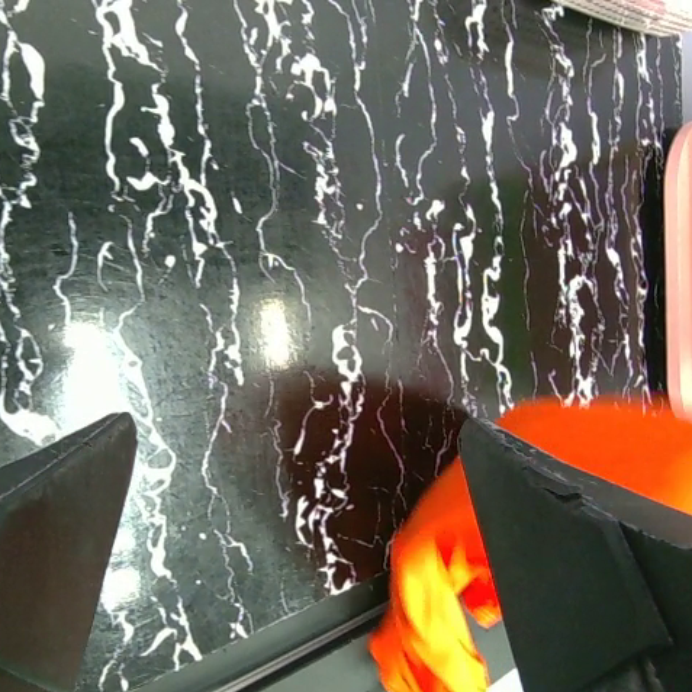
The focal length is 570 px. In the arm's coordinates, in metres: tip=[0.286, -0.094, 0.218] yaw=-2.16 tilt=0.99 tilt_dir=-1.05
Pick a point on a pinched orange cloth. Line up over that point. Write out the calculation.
Pinched orange cloth: at (672, 460)
Where the gripper would land: (95, 377)
Error right in the picture: about 0.203 m
Error up in the picture: about -0.030 m
Picture right, in the arm's axes = (cos(yaw), sin(yaw)) = (cos(-2.16), sin(-2.16)) = (-0.556, -0.831)
Picture up, in the arm's axes = (-sin(yaw), cos(yaw)) = (0.831, -0.556)
Move = error right * picture right + error up * picture up = 0.203 * (-0.556, -0.831) + (-0.030) * (0.831, -0.556) = (-0.138, -0.152) m
Goal = tip + move = (0.286, -0.094) + (-0.138, -0.152) = (0.148, -0.246) m
Length of the move = sqrt((-0.138)^2 + (-0.152)^2) = 0.205 m
Already lined up (within 0.02 m)? 0.205 >= 0.02, so no
